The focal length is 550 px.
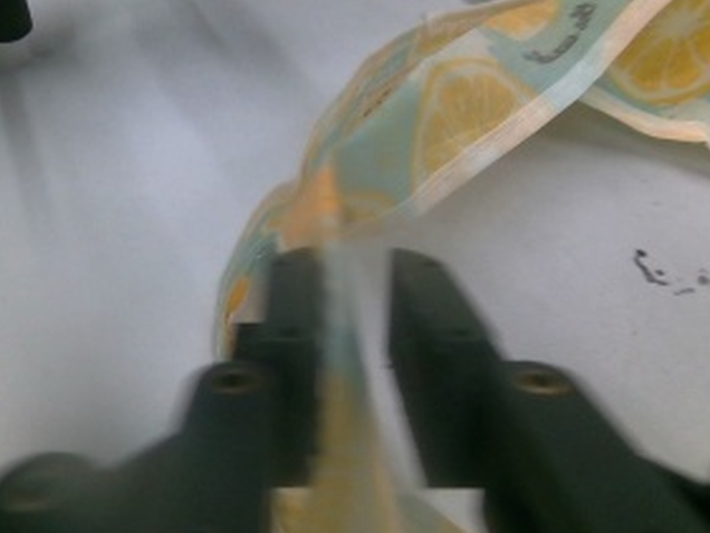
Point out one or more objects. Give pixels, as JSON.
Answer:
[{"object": "bag handle", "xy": [476, 122]}]

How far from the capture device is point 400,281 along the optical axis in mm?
95

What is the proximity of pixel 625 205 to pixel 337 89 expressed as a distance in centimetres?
10.8

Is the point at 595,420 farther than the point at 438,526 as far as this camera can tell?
No

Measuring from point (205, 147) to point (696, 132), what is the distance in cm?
16.3

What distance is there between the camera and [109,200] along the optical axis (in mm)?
193

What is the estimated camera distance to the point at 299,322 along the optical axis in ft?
0.268

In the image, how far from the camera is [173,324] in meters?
0.163

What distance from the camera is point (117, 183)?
0.197 meters

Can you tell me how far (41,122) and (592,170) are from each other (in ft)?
0.703

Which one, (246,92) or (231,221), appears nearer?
(231,221)

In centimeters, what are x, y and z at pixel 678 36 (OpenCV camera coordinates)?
(10.0, -7.2, 17.9)

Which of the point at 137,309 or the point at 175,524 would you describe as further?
the point at 137,309

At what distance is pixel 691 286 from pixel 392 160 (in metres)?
0.087

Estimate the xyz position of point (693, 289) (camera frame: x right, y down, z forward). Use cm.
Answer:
(9.0, 0.6, 15.5)

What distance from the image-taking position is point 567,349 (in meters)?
0.149

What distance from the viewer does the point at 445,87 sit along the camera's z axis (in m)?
0.146

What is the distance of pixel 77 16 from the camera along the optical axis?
0.262 meters
